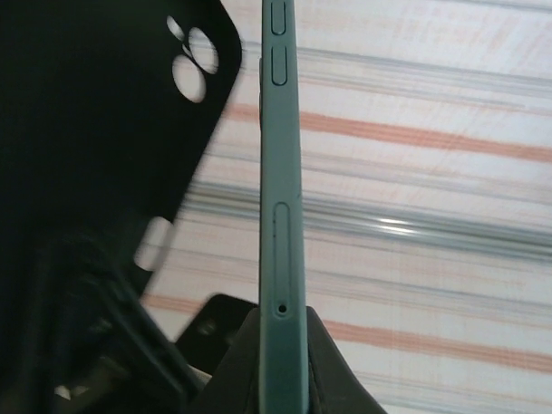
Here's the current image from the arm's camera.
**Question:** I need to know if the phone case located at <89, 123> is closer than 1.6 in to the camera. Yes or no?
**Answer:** no

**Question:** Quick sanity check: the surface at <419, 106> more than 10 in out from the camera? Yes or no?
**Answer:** yes

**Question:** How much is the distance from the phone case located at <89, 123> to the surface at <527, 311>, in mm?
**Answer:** about 936 mm

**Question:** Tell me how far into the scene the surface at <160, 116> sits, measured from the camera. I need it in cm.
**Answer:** about 11.8 cm

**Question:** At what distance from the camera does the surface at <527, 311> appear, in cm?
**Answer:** about 76.8 cm

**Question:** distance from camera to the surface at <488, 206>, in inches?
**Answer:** about 28.3 in

